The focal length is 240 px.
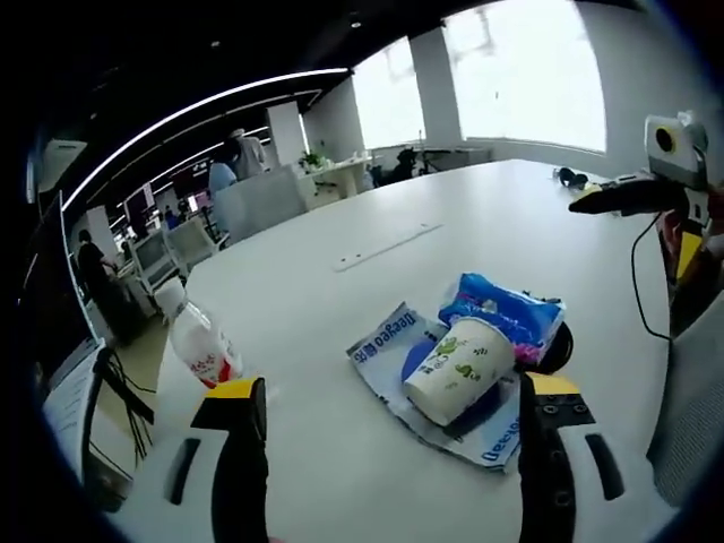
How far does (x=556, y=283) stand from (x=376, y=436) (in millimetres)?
349

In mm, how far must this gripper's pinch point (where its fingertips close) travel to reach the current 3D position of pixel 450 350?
82

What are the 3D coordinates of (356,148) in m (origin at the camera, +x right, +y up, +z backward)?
(-0.578, 2.657, -4.372)

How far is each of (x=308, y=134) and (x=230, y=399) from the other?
735.0 centimetres

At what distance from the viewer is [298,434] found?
20.0cm

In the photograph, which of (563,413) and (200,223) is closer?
(563,413)

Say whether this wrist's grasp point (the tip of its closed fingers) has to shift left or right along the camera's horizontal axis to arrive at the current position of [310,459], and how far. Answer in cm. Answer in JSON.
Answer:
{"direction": "left", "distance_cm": 7.0}

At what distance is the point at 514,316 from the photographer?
23.7cm

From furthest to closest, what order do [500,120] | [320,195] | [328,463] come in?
[320,195]
[500,120]
[328,463]

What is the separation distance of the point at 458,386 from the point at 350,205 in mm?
860

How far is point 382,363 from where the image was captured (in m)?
0.262

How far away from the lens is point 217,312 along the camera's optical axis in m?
0.425

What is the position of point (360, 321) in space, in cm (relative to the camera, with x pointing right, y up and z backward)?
(-3.6, -6.2, -34.1)

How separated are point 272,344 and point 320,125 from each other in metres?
6.325

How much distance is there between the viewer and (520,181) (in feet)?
3.003

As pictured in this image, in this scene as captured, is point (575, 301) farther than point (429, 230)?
No

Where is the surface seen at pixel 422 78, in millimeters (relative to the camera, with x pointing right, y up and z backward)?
(502, 2690, -2359)

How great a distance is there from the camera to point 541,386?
81 mm

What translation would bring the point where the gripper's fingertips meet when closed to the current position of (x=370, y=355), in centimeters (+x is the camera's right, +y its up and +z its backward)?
(-1.5, -4.0, -14.6)

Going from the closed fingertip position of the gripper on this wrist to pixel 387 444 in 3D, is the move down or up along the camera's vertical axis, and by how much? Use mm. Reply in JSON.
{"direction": "down", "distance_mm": 104}

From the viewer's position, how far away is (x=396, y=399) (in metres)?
0.219

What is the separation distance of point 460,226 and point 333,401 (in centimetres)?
48.5

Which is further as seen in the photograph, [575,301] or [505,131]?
[505,131]

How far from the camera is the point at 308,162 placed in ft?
10.300

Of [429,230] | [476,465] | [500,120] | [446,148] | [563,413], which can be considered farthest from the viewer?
[446,148]

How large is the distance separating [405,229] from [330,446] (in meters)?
0.516

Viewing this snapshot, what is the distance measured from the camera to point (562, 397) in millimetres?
69
